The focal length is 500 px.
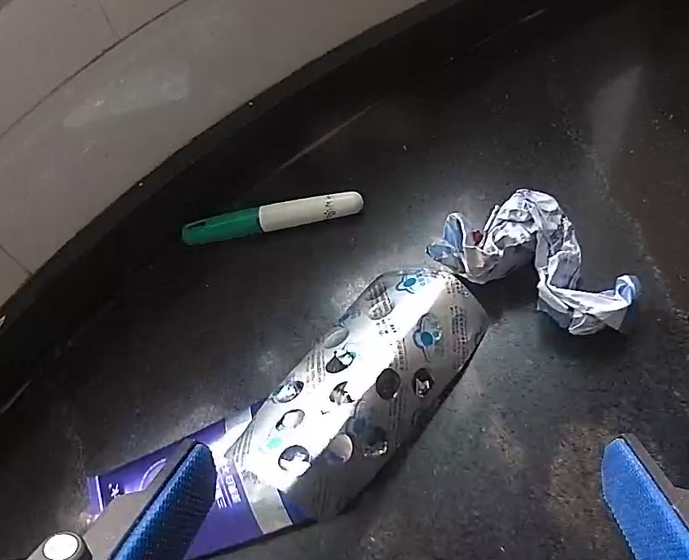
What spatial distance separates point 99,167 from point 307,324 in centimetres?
13.6

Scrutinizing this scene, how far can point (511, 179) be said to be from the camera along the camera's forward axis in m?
0.243

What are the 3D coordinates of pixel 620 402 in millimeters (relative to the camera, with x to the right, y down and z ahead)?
(108, 48, 172)

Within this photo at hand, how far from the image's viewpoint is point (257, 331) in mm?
233

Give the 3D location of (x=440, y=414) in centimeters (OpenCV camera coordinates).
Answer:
(3.7, 5.3, 19.0)

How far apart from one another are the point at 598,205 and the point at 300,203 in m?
0.149

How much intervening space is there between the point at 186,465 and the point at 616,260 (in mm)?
196

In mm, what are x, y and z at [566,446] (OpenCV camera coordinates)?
(83, 63, 170)

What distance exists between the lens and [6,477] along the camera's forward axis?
22.5cm

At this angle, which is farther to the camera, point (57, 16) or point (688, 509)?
point (57, 16)

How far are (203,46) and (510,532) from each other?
0.257m

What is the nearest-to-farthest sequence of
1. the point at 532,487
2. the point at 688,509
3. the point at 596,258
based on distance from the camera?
the point at 688,509 → the point at 532,487 → the point at 596,258

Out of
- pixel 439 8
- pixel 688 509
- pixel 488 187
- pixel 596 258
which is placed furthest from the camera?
pixel 439 8

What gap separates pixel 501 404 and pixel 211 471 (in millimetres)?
118

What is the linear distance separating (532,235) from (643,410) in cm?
8.5

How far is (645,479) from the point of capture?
0.082 m

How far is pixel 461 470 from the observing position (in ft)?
0.577

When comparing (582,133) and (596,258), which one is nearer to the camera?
(596,258)

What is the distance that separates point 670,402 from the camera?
16.5cm

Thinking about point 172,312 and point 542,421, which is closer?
point 542,421

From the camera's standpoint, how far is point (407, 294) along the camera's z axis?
20.0 cm

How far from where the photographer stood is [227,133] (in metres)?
0.256

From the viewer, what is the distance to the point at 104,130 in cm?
22.3
